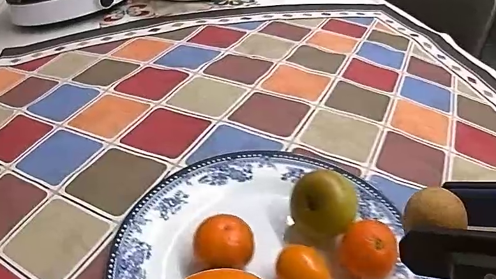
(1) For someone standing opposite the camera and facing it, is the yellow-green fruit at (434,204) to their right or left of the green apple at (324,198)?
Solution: Left
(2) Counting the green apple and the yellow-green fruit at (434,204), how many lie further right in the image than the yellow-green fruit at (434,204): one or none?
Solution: None
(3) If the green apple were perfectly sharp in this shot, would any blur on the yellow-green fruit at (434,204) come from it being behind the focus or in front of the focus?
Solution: In front of the focus
